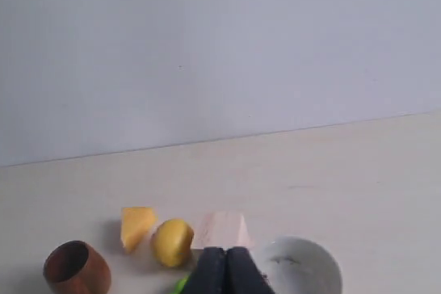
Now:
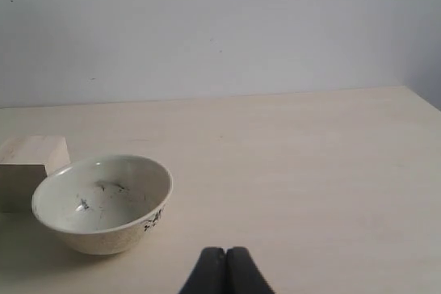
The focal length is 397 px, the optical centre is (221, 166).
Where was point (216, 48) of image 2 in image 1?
[366, 83]
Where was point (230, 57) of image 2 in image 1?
[382, 89]
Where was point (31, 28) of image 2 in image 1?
[196, 89]
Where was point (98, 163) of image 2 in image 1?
[273, 242]
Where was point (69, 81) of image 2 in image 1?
[227, 123]
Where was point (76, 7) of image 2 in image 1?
[233, 68]
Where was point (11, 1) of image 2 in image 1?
[179, 71]
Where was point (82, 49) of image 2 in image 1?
[238, 99]
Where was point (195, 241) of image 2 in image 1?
out of view
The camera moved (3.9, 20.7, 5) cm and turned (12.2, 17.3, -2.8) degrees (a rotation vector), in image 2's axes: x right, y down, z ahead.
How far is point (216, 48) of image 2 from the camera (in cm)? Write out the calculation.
Match in image 1: (366, 83)
Lens distortion: small
Corrected for the turn = (366, 83) rotated by (-12.2, -17.3, 2.8) degrees = (240, 175)
Disparity in y = 175 − 48 = 127 px
Pixels from centre = 175 − 166 = 9 px
Depth = (focal length × move down − pixels from centre × move ahead) / disparity = (397 × 20.7 − 9 × 5) / 127 = (8217.9 − 45) / 127 = 8172.9 / 127 = 64.4 cm
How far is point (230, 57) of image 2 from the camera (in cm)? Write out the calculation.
Match in image 1: (382, 89)
Lens distortion: small
Corrected for the turn = (382, 89) rotated by (-12.2, -17.3, 2.8) degrees = (254, 182)
Disparity in y = 182 − 57 = 125 px
Pixels from centre = 182 − 166 = 16 px
Depth = (focal length × move down − pixels from centre × move ahead) / disparity = (397 × 20.7 − 16 × 5) / 125 = (8217.9 − 80) / 125 = 8137.9 / 125 = 65.1 cm
